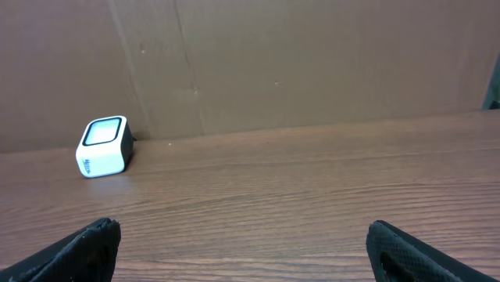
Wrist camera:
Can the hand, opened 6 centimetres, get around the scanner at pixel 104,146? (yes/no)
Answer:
no
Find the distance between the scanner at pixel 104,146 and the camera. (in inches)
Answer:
20.3 inches
